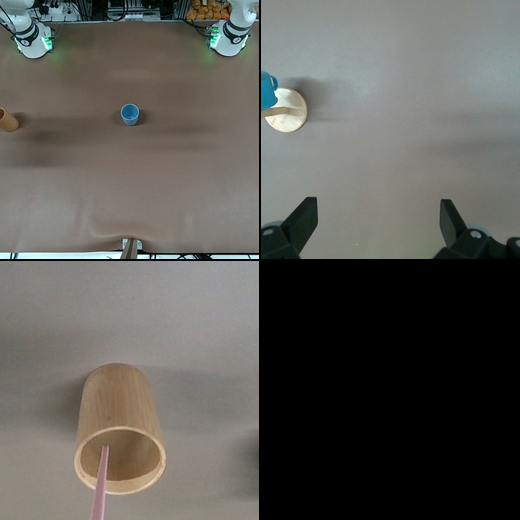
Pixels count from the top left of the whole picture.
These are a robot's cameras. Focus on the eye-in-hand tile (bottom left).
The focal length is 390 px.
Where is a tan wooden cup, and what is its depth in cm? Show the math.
Location: (120, 427)
Opposite edges: (77, 429), (160, 429)
Size in pixels = 160 - 77 = 83 px
Physical size ≈ 7.6 cm
Depth = focal length · physical size / size in pixels = 390 · 7.6 / 83 = 35.7 cm
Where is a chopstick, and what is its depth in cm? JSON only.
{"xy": [94, 518], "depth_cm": 18.6}
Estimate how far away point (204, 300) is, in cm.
39.8
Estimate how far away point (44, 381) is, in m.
0.45
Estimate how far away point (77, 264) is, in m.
0.38
